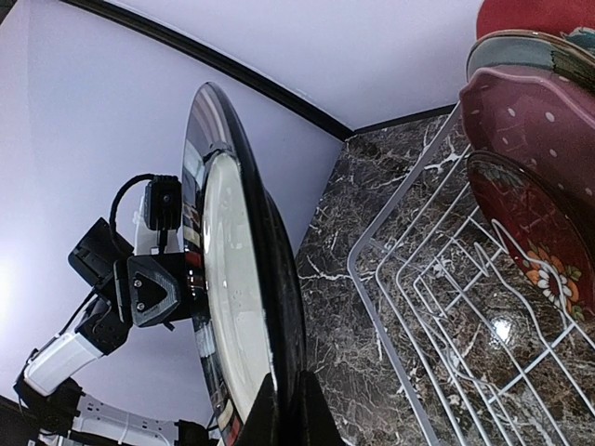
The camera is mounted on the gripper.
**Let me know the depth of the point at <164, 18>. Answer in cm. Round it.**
55 cm

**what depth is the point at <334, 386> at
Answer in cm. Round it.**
43 cm

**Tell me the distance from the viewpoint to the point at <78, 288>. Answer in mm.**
593 mm

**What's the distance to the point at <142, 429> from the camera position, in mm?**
452 mm

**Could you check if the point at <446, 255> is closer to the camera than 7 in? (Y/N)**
N

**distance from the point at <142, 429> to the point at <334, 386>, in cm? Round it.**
36 cm

